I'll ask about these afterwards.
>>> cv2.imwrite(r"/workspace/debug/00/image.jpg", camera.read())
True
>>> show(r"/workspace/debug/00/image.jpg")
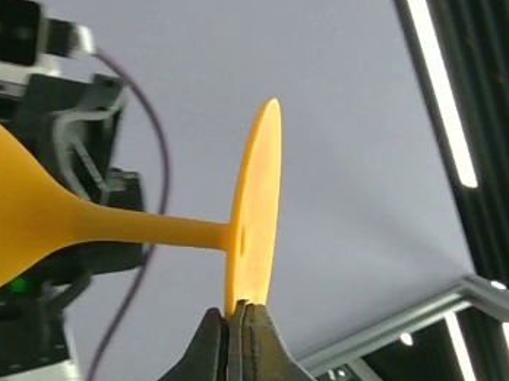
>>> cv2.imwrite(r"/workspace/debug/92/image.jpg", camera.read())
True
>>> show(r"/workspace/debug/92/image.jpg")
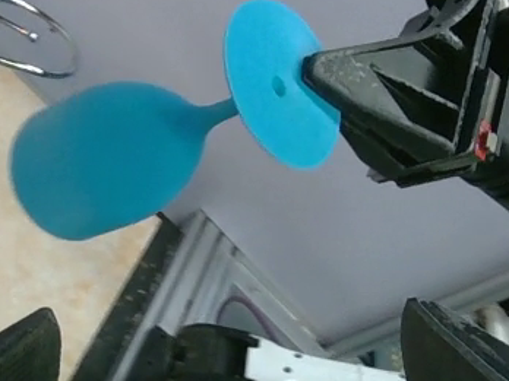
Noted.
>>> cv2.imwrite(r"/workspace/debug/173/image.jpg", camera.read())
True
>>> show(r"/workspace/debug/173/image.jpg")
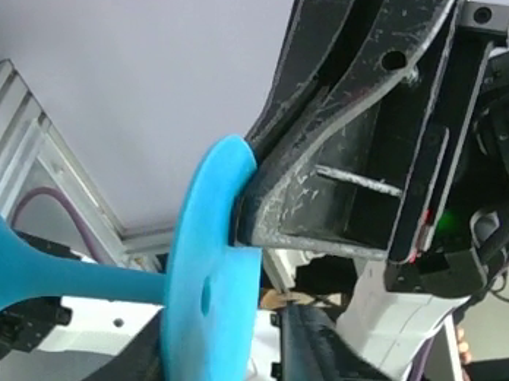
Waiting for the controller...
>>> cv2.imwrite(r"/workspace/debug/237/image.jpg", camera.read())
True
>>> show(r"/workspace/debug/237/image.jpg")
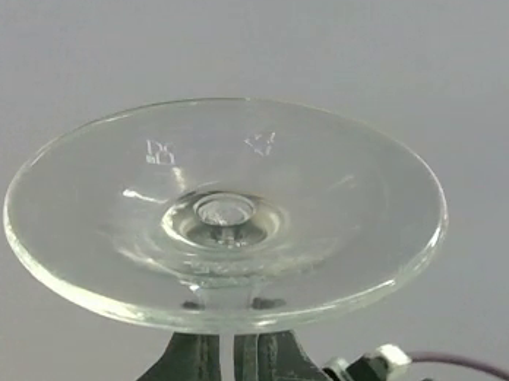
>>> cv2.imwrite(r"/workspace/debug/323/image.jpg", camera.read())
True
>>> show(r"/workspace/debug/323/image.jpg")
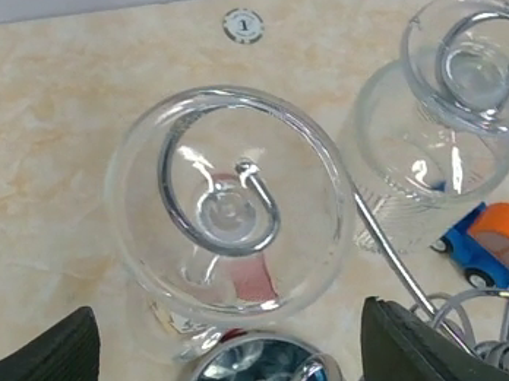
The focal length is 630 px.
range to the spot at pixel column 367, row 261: 0.561 metres
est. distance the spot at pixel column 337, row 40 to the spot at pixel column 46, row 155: 0.309 metres
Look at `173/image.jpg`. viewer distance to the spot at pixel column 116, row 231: 0.867 metres
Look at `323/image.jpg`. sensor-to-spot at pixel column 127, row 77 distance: 0.581 metres
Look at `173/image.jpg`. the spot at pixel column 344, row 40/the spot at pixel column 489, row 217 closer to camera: The spot at pixel column 344, row 40
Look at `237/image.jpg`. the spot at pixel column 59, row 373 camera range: 0.724 metres
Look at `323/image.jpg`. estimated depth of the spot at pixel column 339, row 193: 0.192 metres
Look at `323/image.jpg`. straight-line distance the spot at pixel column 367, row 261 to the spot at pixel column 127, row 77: 0.273 metres
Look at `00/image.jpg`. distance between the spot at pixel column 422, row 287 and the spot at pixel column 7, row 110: 0.683 metres
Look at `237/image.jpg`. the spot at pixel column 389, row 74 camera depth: 0.661 metres
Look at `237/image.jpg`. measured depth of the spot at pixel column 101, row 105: 0.705 metres
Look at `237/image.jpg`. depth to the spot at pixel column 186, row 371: 0.103 metres
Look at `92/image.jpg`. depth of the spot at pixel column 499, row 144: 0.305 metres
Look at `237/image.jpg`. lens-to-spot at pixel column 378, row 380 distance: 0.383 metres
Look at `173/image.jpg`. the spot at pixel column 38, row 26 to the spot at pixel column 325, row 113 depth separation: 0.484 metres
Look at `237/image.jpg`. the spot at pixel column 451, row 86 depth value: 0.653 metres
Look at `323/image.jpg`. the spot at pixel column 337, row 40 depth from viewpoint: 0.651 metres
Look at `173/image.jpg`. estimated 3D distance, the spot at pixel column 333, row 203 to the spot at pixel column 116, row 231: 0.701 metres
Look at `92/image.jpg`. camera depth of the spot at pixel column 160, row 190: 0.328 metres
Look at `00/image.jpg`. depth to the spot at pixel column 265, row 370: 0.099 metres
